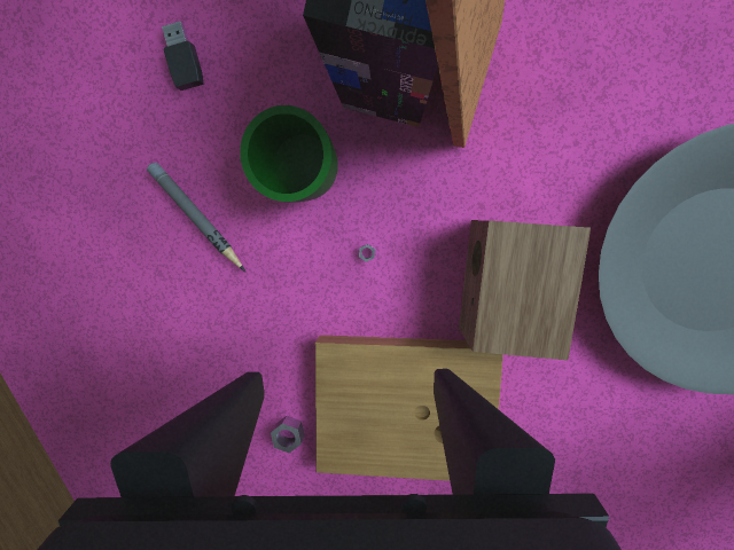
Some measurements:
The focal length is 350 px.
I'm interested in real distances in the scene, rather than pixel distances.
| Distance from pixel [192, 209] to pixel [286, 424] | 153 mm |
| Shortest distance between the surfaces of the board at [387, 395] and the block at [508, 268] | 6 mm |
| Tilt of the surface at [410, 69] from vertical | 0° |
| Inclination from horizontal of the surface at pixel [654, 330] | 27° |
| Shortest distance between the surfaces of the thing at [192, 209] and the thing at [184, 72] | 46 mm |
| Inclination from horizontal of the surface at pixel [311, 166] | 0° |
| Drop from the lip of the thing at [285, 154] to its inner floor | 36 mm |
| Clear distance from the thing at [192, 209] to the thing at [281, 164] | 47 mm |
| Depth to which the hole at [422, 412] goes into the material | 3 mm |
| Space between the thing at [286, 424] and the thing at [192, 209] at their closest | 104 mm |
